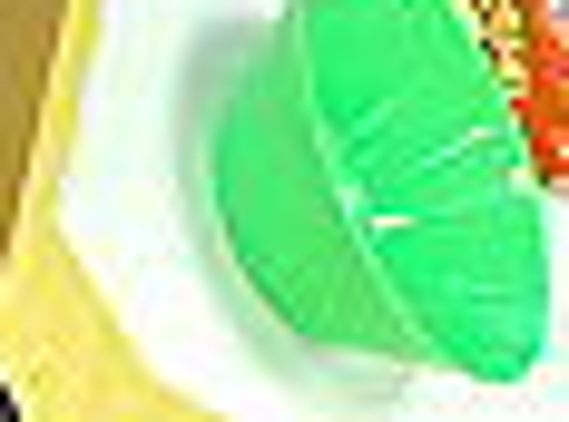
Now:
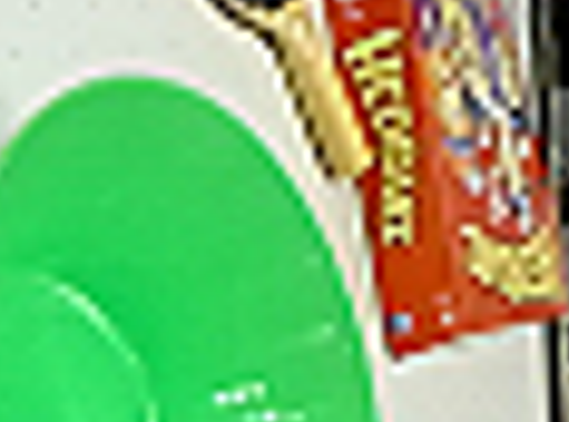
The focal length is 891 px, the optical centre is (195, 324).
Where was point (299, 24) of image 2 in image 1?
out of view
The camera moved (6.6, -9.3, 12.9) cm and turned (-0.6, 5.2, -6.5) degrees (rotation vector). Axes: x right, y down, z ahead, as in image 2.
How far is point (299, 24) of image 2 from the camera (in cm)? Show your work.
Same point in image 1: out of view, so can't triangulate
Estimated depth ≈ 46.3 cm
